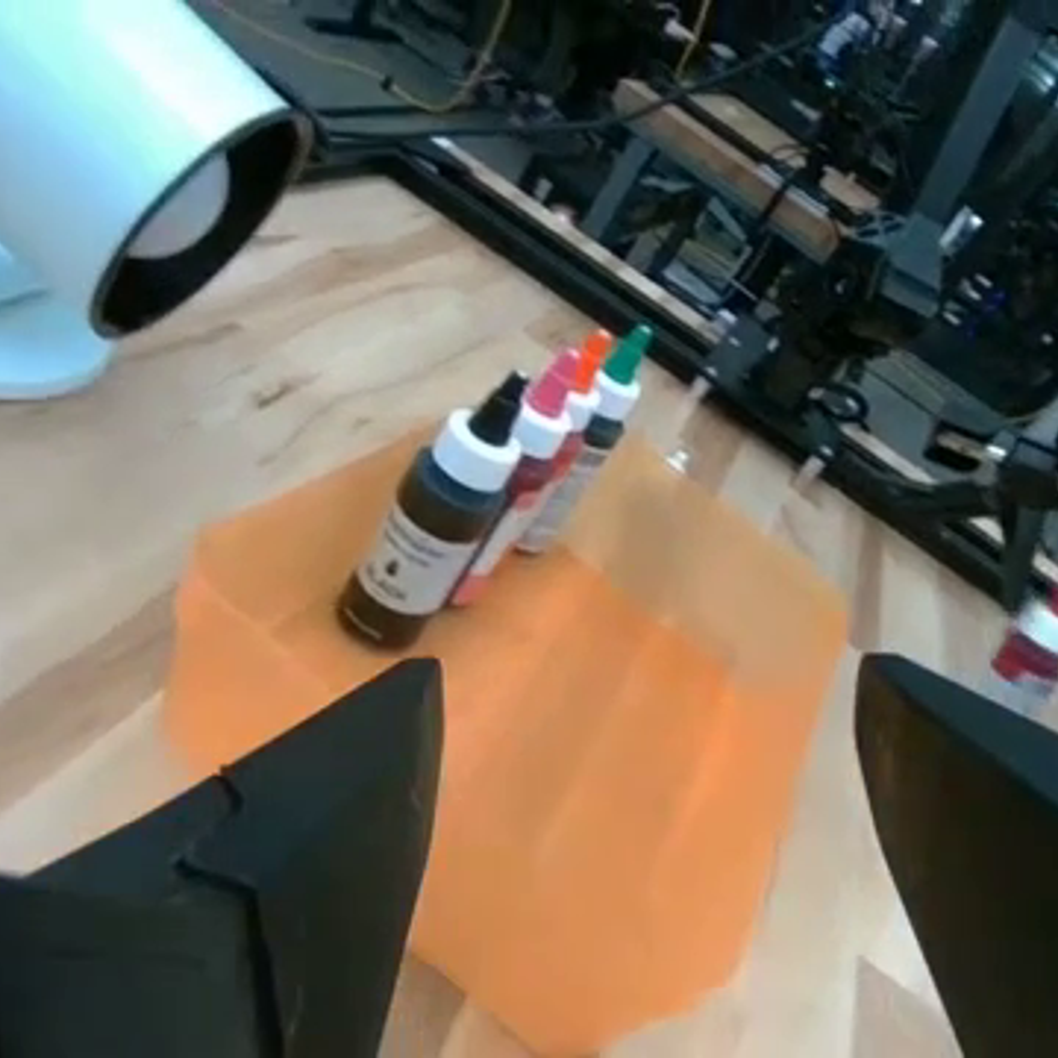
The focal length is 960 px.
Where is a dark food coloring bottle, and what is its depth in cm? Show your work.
Location: (442, 512)
Edge pixels: (401, 486), (483, 530)
Apparent size = sqrt((483 - 401)**2 + (530 - 486)**2) = 93 px
Real size ~ 3.3 cm
Depth = focal length * real size / apparent size = 960 * 3.3 / 93 = 34.1 cm
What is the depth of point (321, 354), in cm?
52.3
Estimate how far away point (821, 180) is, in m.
2.00
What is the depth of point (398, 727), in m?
0.09
